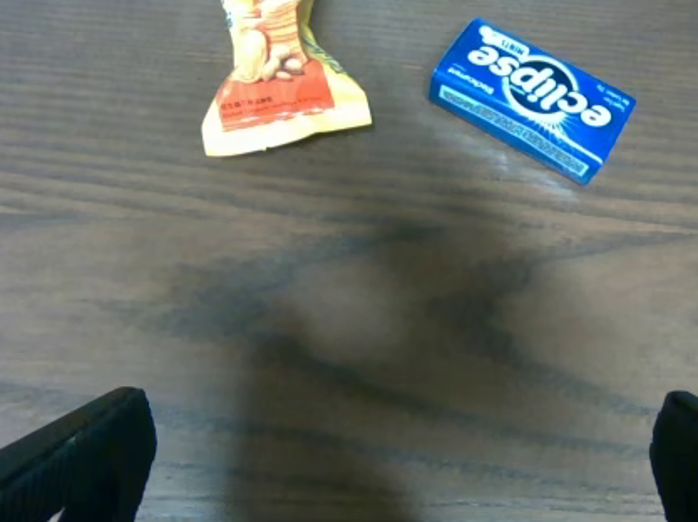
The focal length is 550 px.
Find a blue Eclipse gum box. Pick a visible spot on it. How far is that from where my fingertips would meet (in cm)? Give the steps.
Where the fingertips would meet: at (394, 419), depth ~ 9.5 cm
Blue Eclipse gum box: at (516, 91), depth ~ 21.5 cm
Ahead = object depth - fingertip depth = 21.5 - 9.5 = 12.0 cm
Right of the fingertips ~ 4.7 cm
Down from the fingertips ~ -8.7 cm
Total distance = sqrt(ahead**2 + right**2 + down**2) = sqrt(12.0**2 + 4.7**2 + (-8.7)**2) = 15.5 cm
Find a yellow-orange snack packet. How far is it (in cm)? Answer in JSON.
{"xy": [288, 94], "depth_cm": 21.0}
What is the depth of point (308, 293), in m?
0.204
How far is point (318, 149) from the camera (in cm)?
22.8
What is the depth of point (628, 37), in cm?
25.9
